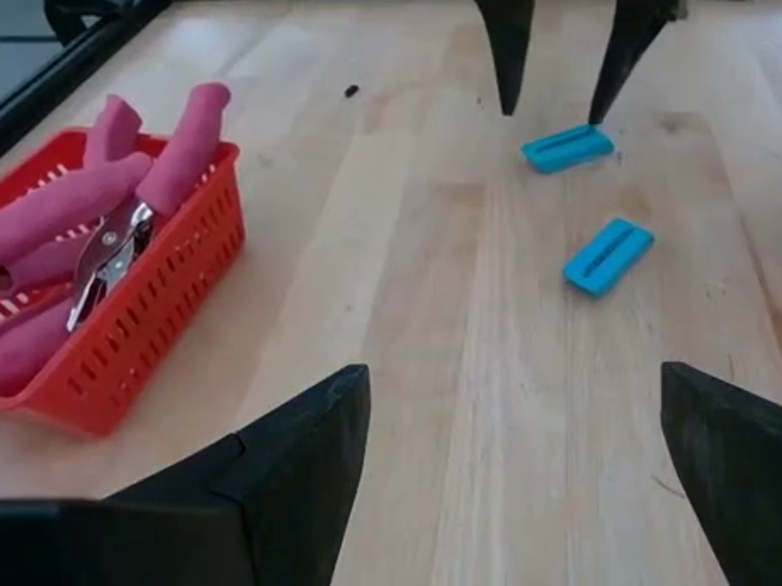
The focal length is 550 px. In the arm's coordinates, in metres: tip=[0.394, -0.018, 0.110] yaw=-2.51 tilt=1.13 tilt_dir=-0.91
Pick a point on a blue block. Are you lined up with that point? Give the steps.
Blue block: pixel (599, 264)
Spot straight below the gripper: (506, 568)
Gap right in the image: about 0.051 m
Gap up in the image: about 0.131 m
Image right, in the arm's axes = (cos(yaw), sin(yaw)) = (cos(-2.51), sin(-2.51)) = (-0.807, -0.590)
Image up, in the arm's axes = (-sin(yaw), cos(yaw)) = (0.590, -0.807)
Move = gap right * image right + gap up * image up = 0.051 * (-0.807, -0.590) + 0.131 * (0.590, -0.807) = (0.036, -0.136) m
Target = tip + move = (0.394, -0.018) + (0.036, -0.136) = (0.430, -0.154) m
Length of the move = sqrt(0.036^2 + (-0.136)^2) = 0.141 m
Lined up (within 0.02 m)? 0.141 >= 0.02, so no
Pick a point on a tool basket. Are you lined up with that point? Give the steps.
Tool basket: pixel (82, 391)
Spot straight below the gripper: (506, 568)
Gap right in the image: about -0.161 m
Gap up in the image: about 0.056 m
Image right, in the arm's axes = (cos(yaw), sin(yaw)) = (cos(-2.51), sin(-2.51)) = (-0.807, -0.590)
Image up, in the arm's axes = (-sin(yaw), cos(yaw)) = (0.590, -0.807)
Move = gap right * image right + gap up * image up = -0.161 * (-0.807, -0.590) + 0.056 * (0.590, -0.807) = (0.163, 0.050) m
Target = tip + move = (0.394, -0.018) + (0.163, 0.050) = (0.557, 0.032) m
Length of the move = sqrt(0.163^2 + 0.050^2) = 0.170 m
Lined up (within 0.02 m)? 0.170 >= 0.02, so no
